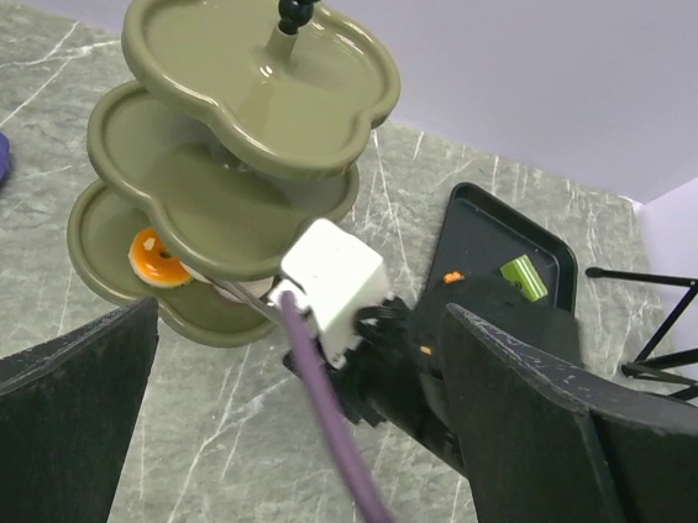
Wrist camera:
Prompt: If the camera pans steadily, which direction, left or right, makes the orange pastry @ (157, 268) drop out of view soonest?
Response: right

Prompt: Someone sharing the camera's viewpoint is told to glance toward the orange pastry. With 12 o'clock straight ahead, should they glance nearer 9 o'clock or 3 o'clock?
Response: 9 o'clock

